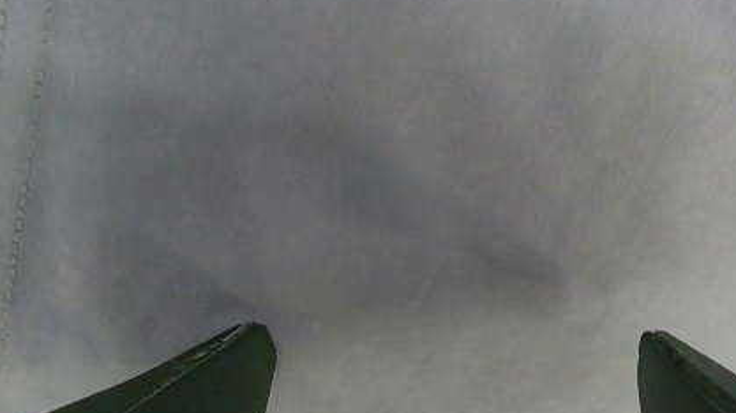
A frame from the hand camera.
The camera is separated from the stitched hem located at (11, 97) by five inches.
The TCP must translate sideways to align with the stitched hem located at (11, 97), by three inches to the left.
